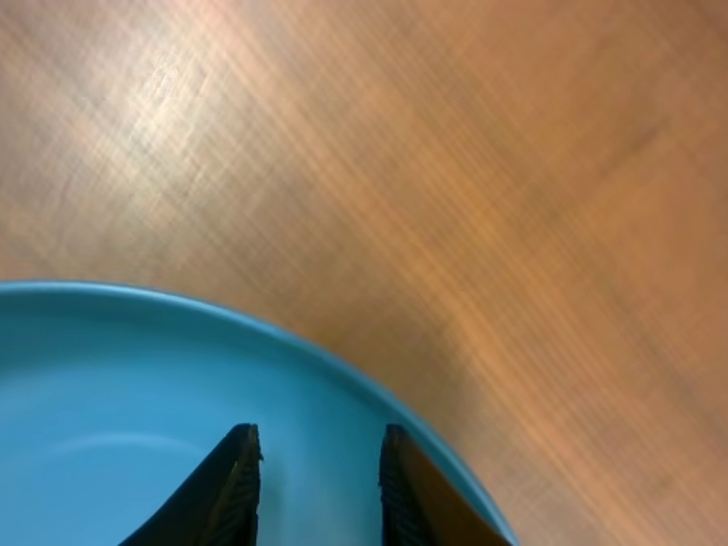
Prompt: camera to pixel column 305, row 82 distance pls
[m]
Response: 0.14

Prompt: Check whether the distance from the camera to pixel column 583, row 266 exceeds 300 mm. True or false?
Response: False

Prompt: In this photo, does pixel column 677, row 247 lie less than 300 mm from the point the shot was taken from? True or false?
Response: True

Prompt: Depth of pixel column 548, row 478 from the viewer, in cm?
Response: 16

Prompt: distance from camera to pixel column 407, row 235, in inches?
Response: 6

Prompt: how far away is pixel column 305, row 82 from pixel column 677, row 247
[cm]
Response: 13

